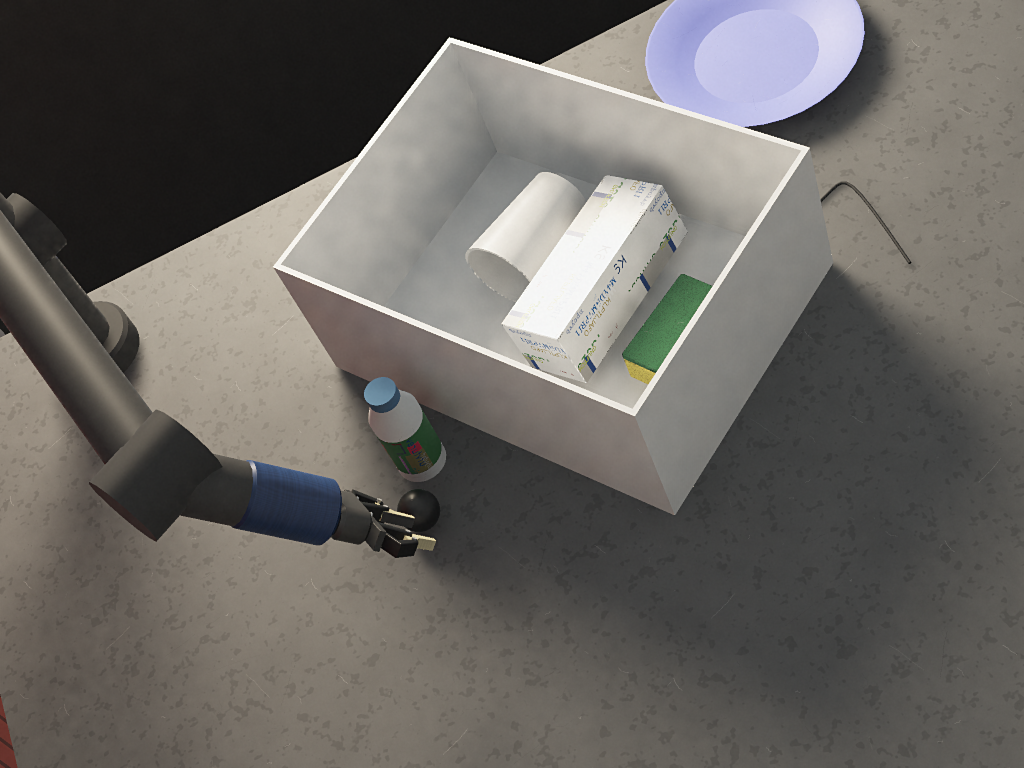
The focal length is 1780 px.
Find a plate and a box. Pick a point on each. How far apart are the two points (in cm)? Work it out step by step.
Plate: pixel (752, 56), depth: about 185.2 cm
Box: pixel (595, 277), depth: about 164.9 cm
Gap across the image: about 29.8 cm
Depth gap = 185.2 - 164.9 = 20.3 cm
Total distance = sqrt(gap across the image^2 + depth gap^2) = sqrt(29.8^2 + 20.3^2) = 36.1 cm
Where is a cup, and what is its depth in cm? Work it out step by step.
Location: (525, 235)
Opposite edges: (486, 284), (561, 177)
Span in pixels = sqrt((561 - 486)^2 + (284 - 177)^2) = 131 px
Actual span: about 13.0 cm
Distance = focal length * actual span / span in pixels = 1780 * 13.0 / 131 = 176.6 cm
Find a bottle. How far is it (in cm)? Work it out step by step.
Location: (404, 431)
Opposite edges: (380, 442), (424, 415)
Span in pixels = sqrt((424 - 380)^2 + (442 - 415)^2) = 52 px
Actual span: about 4.7 cm
Distance = focal length * actual span / span in pixels = 1780 * 4.7 / 52 = 160.9 cm
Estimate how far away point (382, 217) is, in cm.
175.1
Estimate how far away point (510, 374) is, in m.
1.53
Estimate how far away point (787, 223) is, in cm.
156.8
